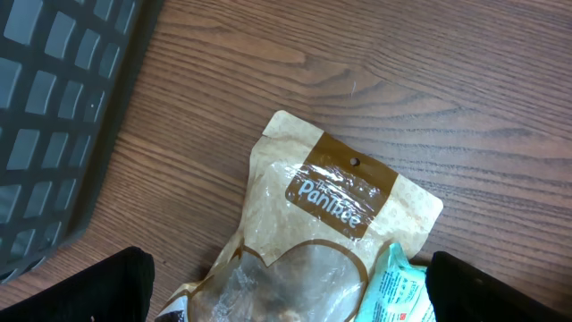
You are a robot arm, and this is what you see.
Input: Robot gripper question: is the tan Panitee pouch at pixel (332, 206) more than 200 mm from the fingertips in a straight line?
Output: nope
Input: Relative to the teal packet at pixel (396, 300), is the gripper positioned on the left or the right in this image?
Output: left
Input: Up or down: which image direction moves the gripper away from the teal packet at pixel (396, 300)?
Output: up
